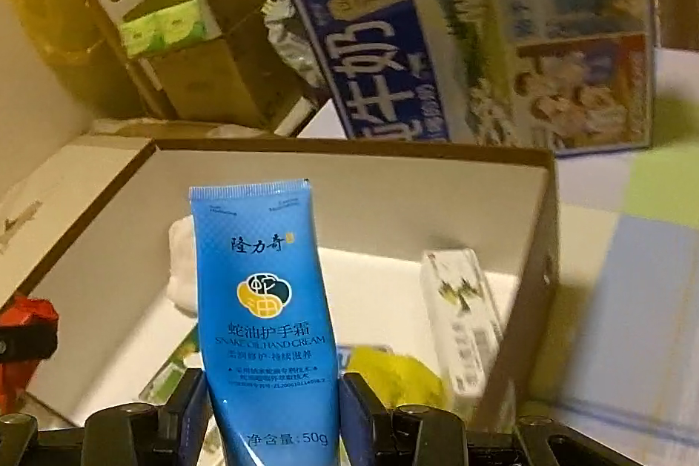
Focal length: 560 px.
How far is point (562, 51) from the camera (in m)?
0.367
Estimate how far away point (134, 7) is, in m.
1.268
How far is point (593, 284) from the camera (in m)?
0.347
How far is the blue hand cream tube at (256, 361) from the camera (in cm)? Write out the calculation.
True size ≈ 3.1 cm
Edges: (205, 365), (336, 356)
Size in the image = √((336 - 205)² + (365 - 356)²) = 131 px
Distance from the camera = focal length · true size / size in the image = 560 · 3.1 / 131 = 13.3 cm
